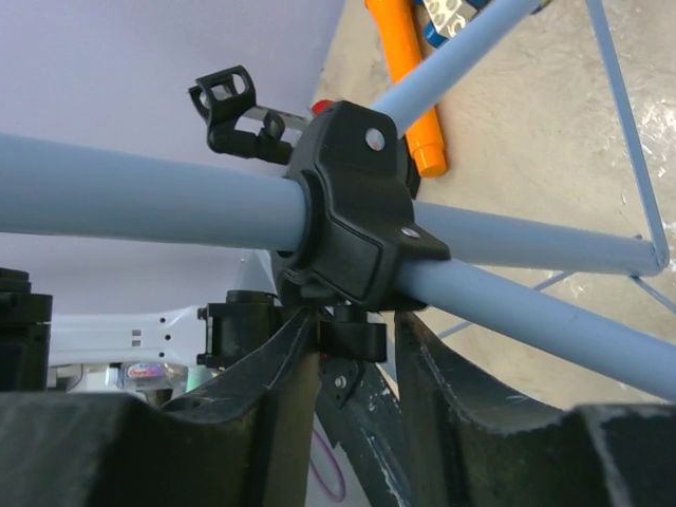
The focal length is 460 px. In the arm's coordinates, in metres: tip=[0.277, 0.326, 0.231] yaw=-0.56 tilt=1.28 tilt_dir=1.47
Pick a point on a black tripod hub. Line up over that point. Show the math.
Black tripod hub: pixel (353, 201)
Where the gripper would land: (658, 349)
Error right in the image ~ 0.039 m (as if seen from straight overhead; perspective puts the point's pixel left of the landing spot)
Error up in the image ~ 0.030 m
Image right, in the arm's axes = (cos(yaw), sin(yaw)) = (cos(-0.56), sin(-0.56)) = (0.847, -0.531)
Image up, in the arm's axes = (-sin(yaw), cos(yaw)) = (0.531, 0.847)
Move = error right * image right + error up * image up = 0.039 * (0.847, -0.531) + 0.030 * (0.531, 0.847) = (0.049, 0.005) m
Goal = tip + move = (0.277, 0.326) + (0.049, 0.005) = (0.326, 0.331) m
Length of the move = sqrt(0.049**2 + 0.005**2) = 0.049 m
Already lined up (within 0.02 m)? 0.049 >= 0.02, so no
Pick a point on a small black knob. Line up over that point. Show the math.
Small black knob: pixel (353, 336)
Where the gripper would land: (658, 349)
Error right in the image ~ 0.025 m (as if seen from straight overhead; perspective puts the point's pixel left of the landing spot)
Error up in the image ~ -0.001 m
Image right, in the arm's axes = (cos(yaw), sin(yaw)) = (cos(-0.56), sin(-0.56)) = (0.847, -0.531)
Image up, in the arm's axes = (-sin(yaw), cos(yaw)) = (0.531, 0.847)
Move = error right * image right + error up * image up = 0.025 * (0.847, -0.531) + (-0.001) * (0.531, 0.847) = (0.021, -0.014) m
Goal = tip + move = (0.277, 0.326) + (0.021, -0.014) = (0.298, 0.312) m
Length of the move = sqrt(0.021**2 + (-0.014)**2) = 0.025 m
Already lined up (within 0.02 m)? 0.025 >= 0.02, so no
